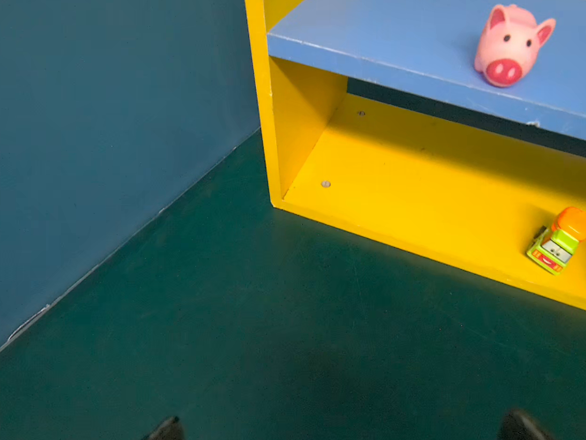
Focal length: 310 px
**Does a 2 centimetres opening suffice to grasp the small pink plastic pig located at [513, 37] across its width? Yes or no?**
No.

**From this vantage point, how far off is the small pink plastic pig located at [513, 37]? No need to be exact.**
About 16 centimetres.

